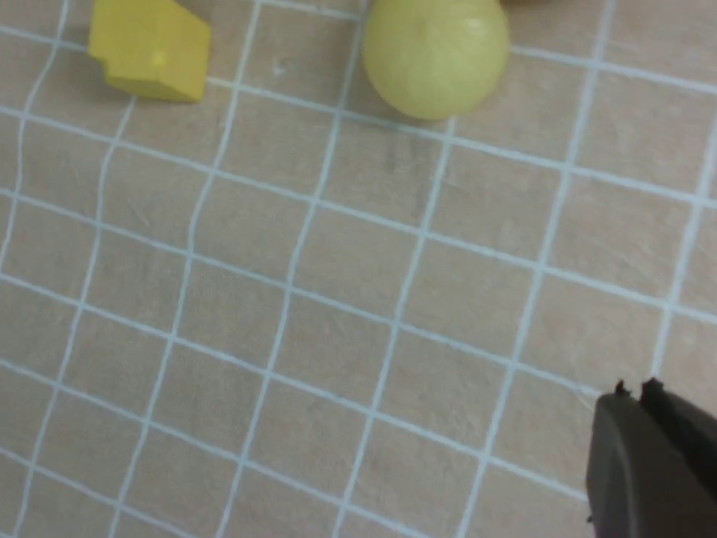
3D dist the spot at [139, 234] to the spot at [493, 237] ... 6.5 in
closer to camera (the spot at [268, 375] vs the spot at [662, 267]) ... the spot at [662, 267]
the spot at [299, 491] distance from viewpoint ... 11.4 in
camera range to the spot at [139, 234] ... 12.7 in
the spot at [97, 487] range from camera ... 12.6 in
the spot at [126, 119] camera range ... 12.9 in
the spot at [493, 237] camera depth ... 10.7 in
